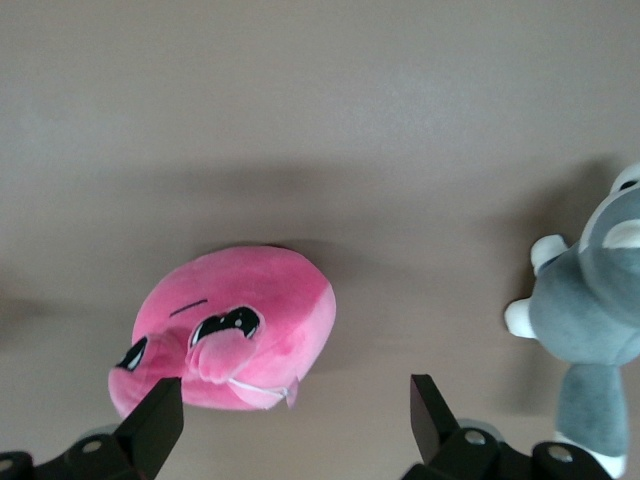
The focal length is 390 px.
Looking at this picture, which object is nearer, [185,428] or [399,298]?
[399,298]

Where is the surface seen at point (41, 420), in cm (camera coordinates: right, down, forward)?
(-36.3, 23.1, 49.6)

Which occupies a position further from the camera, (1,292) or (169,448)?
(1,292)

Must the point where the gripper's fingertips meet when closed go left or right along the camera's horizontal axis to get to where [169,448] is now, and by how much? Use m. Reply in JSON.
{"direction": "left", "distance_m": 0.043}

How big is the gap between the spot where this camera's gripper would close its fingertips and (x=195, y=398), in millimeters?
176

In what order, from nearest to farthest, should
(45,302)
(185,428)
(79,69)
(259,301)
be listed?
(259,301), (79,69), (45,302), (185,428)

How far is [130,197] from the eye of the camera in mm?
414

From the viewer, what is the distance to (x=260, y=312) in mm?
274

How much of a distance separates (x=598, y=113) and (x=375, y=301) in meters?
0.282

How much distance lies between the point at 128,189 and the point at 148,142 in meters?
0.056

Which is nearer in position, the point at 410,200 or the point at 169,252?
the point at 410,200

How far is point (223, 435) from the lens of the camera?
483 mm

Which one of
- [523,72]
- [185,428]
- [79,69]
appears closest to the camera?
[523,72]

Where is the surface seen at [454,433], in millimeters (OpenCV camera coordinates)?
(38, 55, 110)

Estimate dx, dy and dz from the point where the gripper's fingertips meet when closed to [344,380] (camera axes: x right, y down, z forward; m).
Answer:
(0.037, 0.103, 0.288)

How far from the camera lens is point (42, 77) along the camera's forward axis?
38.9cm

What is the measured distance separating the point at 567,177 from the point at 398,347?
0.811ft

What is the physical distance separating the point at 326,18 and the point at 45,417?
0.581 m

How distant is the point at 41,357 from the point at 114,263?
6.56 inches

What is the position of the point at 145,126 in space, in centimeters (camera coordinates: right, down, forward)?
(-18.1, -11.8, 39.4)

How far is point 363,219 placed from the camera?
40.3 centimetres

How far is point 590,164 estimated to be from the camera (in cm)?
37.3

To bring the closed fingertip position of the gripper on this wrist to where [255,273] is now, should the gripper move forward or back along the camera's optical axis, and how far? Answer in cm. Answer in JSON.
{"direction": "forward", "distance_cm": 15.8}

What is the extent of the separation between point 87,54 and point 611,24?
19.41 inches

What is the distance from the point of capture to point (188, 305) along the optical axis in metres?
0.300

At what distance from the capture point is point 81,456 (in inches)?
3.93

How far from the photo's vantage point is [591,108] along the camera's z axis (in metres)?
0.361
